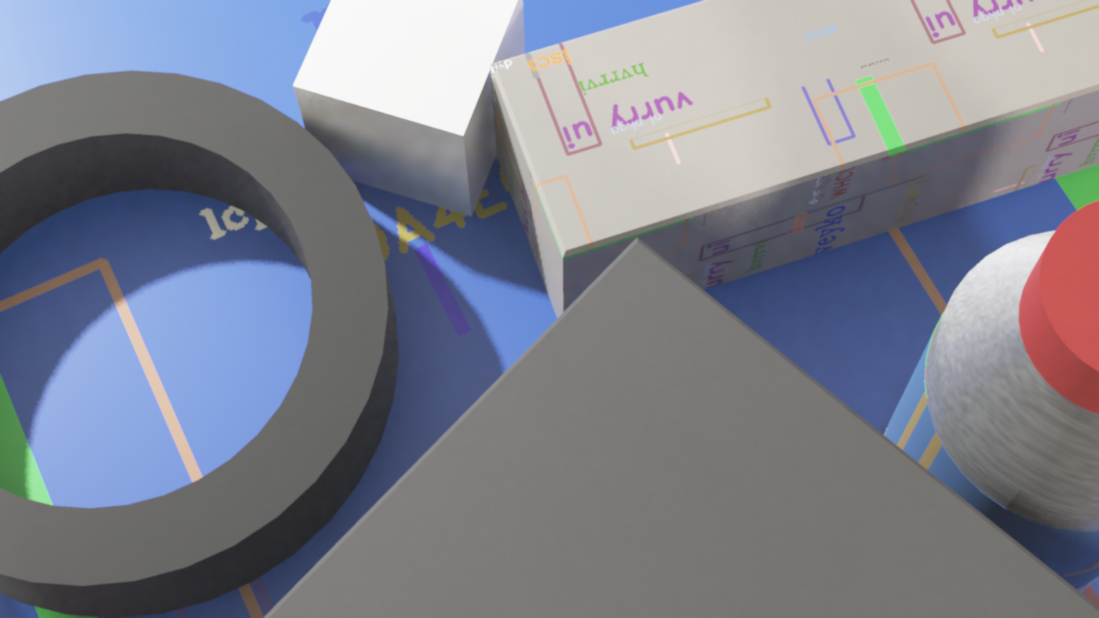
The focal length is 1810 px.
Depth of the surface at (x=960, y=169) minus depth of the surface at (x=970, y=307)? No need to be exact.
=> The surface at (x=960, y=169) sits deeper in the scene than the surface at (x=970, y=307), by 7 centimetres.
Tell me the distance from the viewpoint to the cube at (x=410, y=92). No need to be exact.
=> The distance between the lens and the cube at (x=410, y=92) is 34 centimetres.
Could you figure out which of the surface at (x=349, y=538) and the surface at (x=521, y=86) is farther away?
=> Out of the surface at (x=349, y=538) and the surface at (x=521, y=86), the one further from the camera is the surface at (x=521, y=86).
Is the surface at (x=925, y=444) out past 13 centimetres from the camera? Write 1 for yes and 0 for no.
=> 1
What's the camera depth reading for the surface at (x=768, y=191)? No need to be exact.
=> The surface at (x=768, y=191) has a depth from the camera of 33 centimetres.
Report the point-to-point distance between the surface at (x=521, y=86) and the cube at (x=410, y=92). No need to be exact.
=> The distance from the surface at (x=521, y=86) to the cube at (x=410, y=92) is 2 centimetres.
